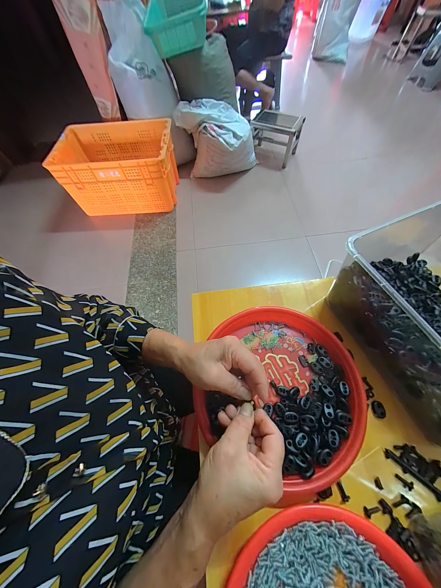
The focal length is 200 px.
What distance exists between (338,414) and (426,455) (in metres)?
0.124

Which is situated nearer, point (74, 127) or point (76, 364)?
point (76, 364)

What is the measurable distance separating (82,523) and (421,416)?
0.412m

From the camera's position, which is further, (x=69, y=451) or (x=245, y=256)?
(x=245, y=256)

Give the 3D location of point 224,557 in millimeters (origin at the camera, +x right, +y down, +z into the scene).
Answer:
(5, 304, 232)

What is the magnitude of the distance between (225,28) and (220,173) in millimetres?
1163

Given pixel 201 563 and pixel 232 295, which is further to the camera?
pixel 232 295

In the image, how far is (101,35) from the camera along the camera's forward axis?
0.911 meters

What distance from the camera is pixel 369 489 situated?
10.07 inches

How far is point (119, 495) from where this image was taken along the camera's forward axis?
174 mm

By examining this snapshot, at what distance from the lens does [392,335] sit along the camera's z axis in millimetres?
272

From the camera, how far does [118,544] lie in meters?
0.163

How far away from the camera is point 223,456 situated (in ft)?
0.616

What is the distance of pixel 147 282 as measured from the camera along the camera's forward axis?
3.347 feet

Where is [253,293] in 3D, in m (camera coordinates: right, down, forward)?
(0.065, 0.000, 0.401)

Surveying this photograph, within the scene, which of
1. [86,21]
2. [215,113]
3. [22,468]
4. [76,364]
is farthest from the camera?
[215,113]

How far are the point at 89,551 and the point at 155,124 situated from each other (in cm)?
154.9

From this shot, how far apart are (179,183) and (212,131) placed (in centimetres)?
37.3

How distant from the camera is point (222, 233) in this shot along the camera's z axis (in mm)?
1294

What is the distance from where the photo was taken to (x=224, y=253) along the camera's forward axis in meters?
1.166

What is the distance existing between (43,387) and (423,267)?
1.930 feet

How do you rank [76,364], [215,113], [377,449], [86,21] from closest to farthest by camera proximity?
[76,364]
[377,449]
[86,21]
[215,113]

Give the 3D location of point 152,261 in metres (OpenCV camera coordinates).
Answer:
(-0.361, -0.172, 1.076)
